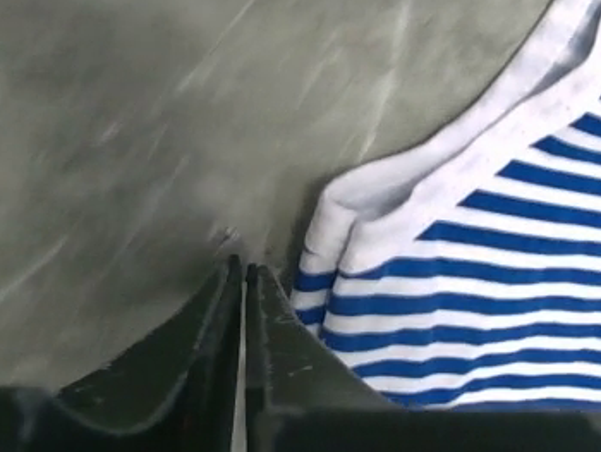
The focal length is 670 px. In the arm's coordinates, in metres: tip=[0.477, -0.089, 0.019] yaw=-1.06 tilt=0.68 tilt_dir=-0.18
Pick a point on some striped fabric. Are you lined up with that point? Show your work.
Striped fabric: pixel (577, 251)
Where the gripper would land if lowered vertically: (234, 269)
Gap right in the image ≈ 0.104 m
Gap up in the image ≈ -0.013 m, after correcting for the viewing angle (in raw pixels, the point is above the landing spot)
Image right, in the arm's axes = (cos(yaw), sin(yaw)) = (cos(-1.06), sin(-1.06)) = (0.489, -0.872)
Image up, in the arm's axes = (-sin(yaw), cos(yaw)) = (0.872, 0.489)
Move = gap right × image right + gap up × image up = 0.104 × (0.489, -0.872) + (-0.013) × (0.872, 0.489) = (0.040, -0.097) m
New position = tip + move = (0.477, -0.089) + (0.040, -0.097) = (0.517, -0.186) m
Length of the move = √(0.040² + (-0.097)²) = 0.105 m
Lined up (within 0.02 m)? 0.105 ≥ 0.02, so no
